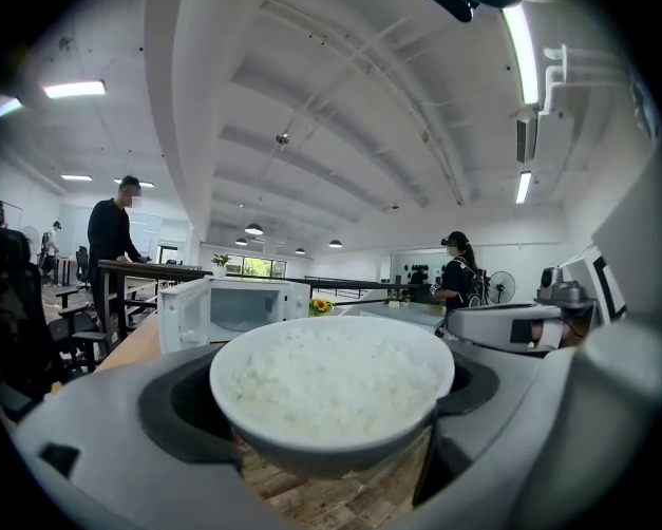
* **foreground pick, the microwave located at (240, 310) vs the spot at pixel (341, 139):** microwave located at (240, 310)
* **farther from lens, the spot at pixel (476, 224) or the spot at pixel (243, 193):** spot at pixel (243, 193)
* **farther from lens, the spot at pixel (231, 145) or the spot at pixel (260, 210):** spot at pixel (260, 210)
